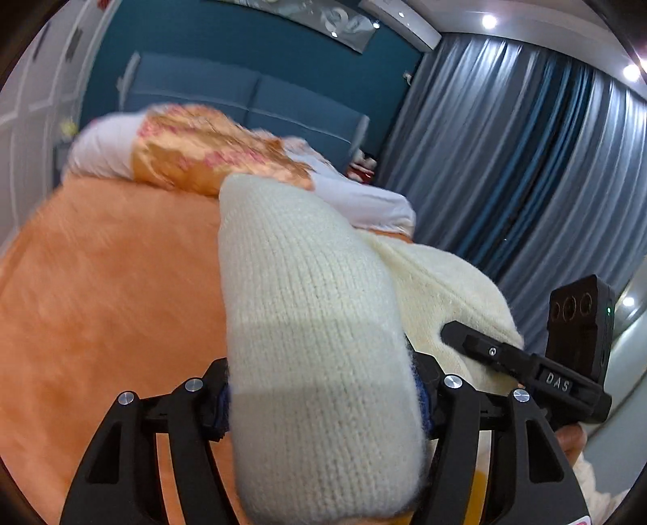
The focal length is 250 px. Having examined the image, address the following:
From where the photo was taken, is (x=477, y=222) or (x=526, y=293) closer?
(x=526, y=293)

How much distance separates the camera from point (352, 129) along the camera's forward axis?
1.94m

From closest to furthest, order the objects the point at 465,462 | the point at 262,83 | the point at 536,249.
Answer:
the point at 465,462 → the point at 536,249 → the point at 262,83

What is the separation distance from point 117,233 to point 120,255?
10.3cm

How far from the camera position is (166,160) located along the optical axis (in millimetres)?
746

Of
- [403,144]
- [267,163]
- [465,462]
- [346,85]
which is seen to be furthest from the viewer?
[403,144]

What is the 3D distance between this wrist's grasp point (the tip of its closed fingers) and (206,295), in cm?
44.8

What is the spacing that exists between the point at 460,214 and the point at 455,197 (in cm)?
14.3

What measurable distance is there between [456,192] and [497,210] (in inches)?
14.79

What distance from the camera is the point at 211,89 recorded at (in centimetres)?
127.1

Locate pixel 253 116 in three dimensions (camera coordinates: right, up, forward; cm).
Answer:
(-52.2, 112.5, 152.0)

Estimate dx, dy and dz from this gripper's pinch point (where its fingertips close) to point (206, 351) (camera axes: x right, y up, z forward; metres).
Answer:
(-0.210, -0.107, 0.262)

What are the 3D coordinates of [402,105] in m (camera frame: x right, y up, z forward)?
(0.802, 1.707, 2.084)

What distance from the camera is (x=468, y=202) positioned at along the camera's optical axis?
1.55 meters

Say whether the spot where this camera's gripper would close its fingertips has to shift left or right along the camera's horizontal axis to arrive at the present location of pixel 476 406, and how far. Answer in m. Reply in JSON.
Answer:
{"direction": "right", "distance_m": 0.052}

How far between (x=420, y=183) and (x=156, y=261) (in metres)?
2.01

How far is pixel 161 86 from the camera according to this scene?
1.06 m

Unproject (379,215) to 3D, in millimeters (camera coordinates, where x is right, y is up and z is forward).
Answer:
(294, 301, 1312)

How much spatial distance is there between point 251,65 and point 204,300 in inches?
71.21

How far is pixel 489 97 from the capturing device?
1.28 meters

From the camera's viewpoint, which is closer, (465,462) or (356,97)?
(465,462)

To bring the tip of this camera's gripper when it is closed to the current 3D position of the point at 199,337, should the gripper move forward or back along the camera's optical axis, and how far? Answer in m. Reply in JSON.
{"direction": "forward", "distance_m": 0.277}

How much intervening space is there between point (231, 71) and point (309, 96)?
65.4 cm

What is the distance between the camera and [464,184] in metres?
1.58

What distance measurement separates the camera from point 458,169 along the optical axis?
5.272ft

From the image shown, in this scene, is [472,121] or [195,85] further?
[472,121]

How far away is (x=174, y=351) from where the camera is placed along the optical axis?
0.36 m
